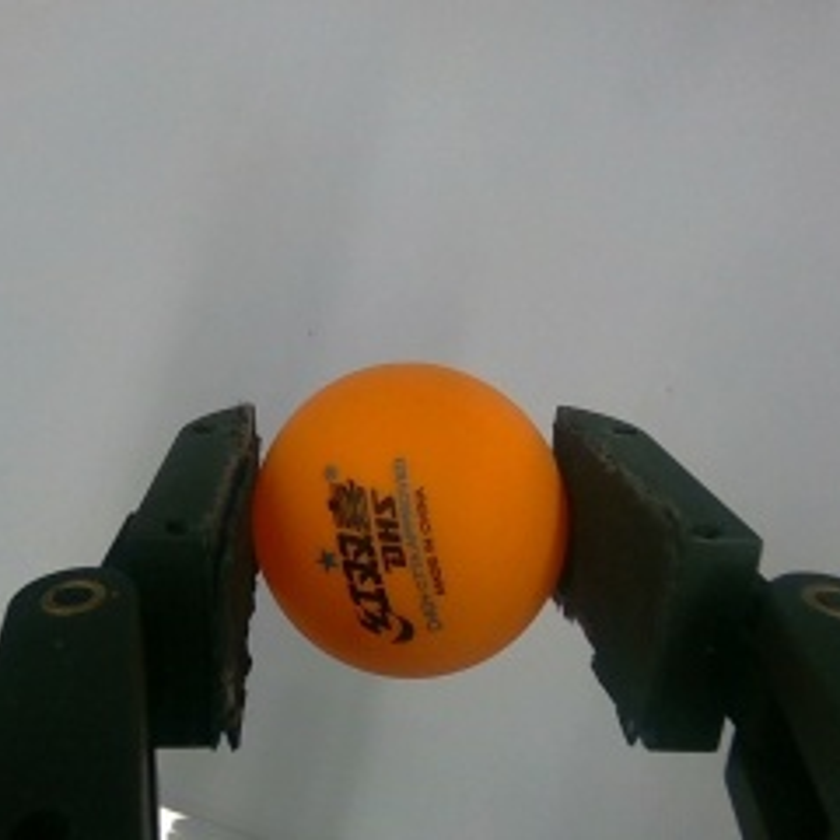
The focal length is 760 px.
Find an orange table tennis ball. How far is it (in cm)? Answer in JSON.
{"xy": [407, 498], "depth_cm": 7.4}
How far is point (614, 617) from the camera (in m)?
0.08
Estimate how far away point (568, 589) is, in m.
0.09
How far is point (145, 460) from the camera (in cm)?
29.6
